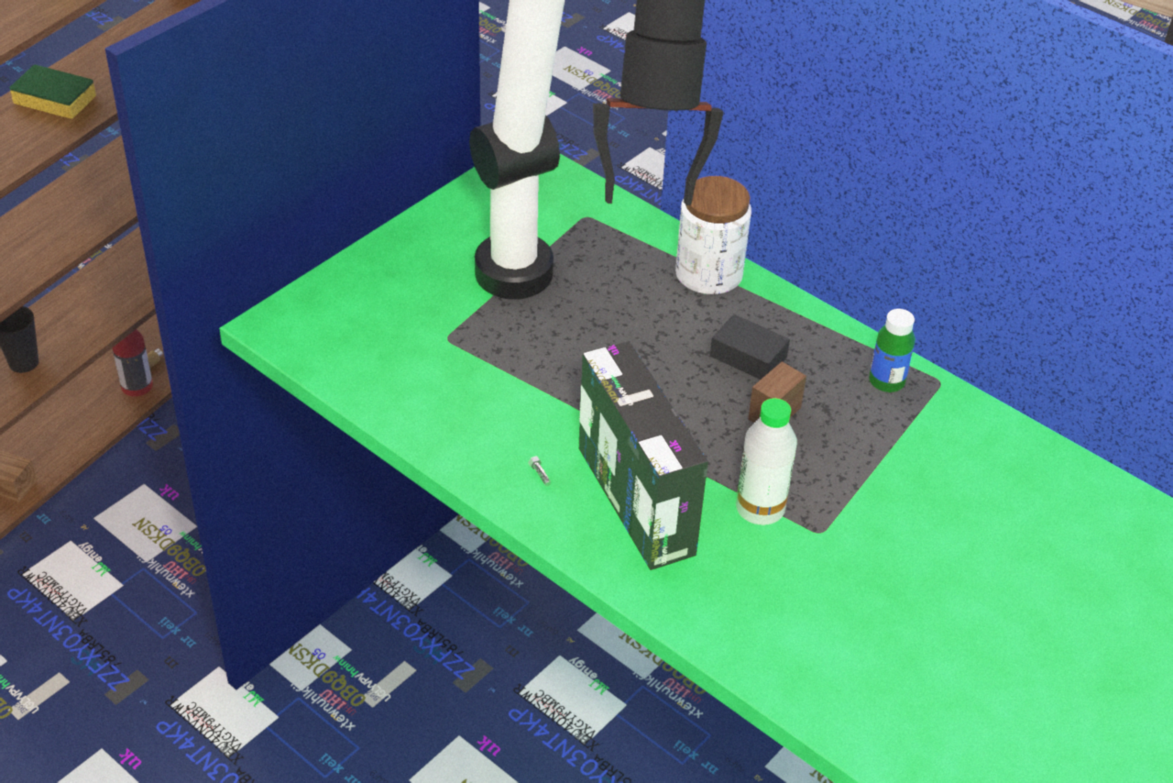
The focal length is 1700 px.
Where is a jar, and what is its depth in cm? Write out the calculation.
Pixel: (714, 236)
Edge pixels: (708, 294), (719, 176)
Size in pixels = sqrt((719 - 708)**2 + (294 - 176)**2) = 119 px
True size ~ 14.3 cm
Depth = focal length * true size / size in pixels = 1700 * 14.3 / 119 = 204.3 cm
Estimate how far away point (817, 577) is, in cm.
177.1
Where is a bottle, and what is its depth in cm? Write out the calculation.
Pixel: (767, 465)
Edge pixels: (742, 457), (791, 465)
Size in pixels = sqrt((791 - 742)**2 + (465 - 457)**2) = 50 px
True size ~ 5.1 cm
Depth = focal length * true size / size in pixels = 1700 * 5.1 / 50 = 173.4 cm
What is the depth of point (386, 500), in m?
2.684
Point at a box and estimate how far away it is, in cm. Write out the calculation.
Pixel: (641, 455)
Edge pixels: (583, 353), (697, 546)
Size in pixels = sqrt((697 - 583)**2 + (546 - 353)**2) = 224 px
True size ~ 23.3 cm
Depth = focal length * true size / size in pixels = 1700 * 23.3 / 224 = 176.8 cm
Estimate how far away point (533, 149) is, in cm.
193.1
